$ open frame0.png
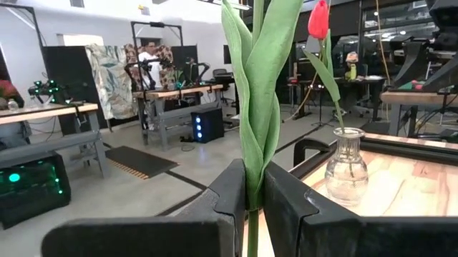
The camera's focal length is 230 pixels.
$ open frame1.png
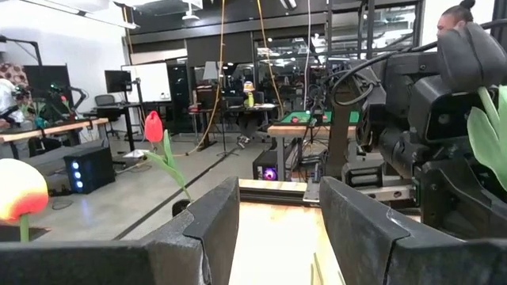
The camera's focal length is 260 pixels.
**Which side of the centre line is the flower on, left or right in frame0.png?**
right

